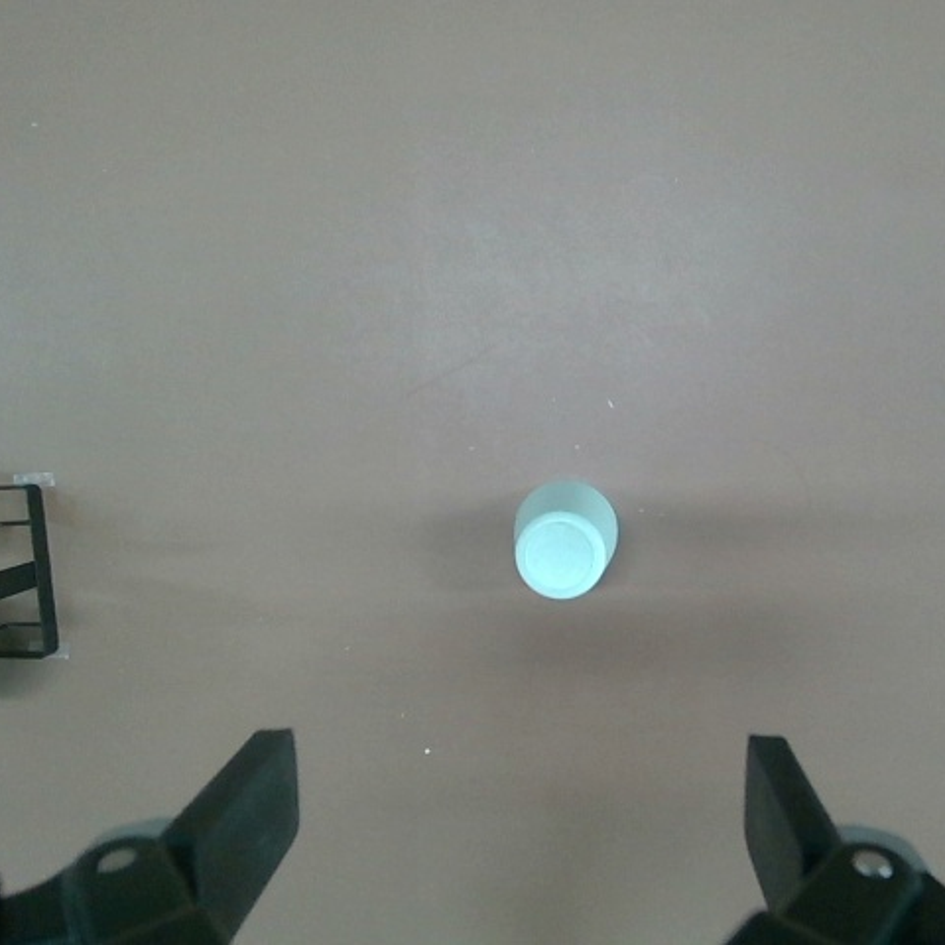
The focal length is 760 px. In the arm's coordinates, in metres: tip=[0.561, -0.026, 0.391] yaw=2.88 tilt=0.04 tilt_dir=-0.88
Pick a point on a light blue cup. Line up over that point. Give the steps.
Light blue cup: at (567, 522)
Going straight down, the gripper lands at: (575, 526)
Offset right in the image ≈ -0.005 m
Offset up in the image ≈ 0.003 m
Image right, in the arm's axes = (cos(yaw), sin(yaw)) = (cos(2.88), sin(2.88)) = (-0.966, 0.259)
Image up, in the arm's axes = (-sin(yaw), cos(yaw)) = (-0.259, -0.966)
Move = offset right × image right + offset up × image up = -0.005 × (-0.966, 0.259) + 0.003 × (-0.259, -0.966) = (0.004, -0.004) m
Target = tip + move = (0.561, -0.026) + (0.004, -0.004) = (0.565, -0.030) m
Distance to move = √(0.004² + (-0.004)²) = 0.006 m
Already lined up (within 0.02 m)? 0.006 < 0.02, so yes
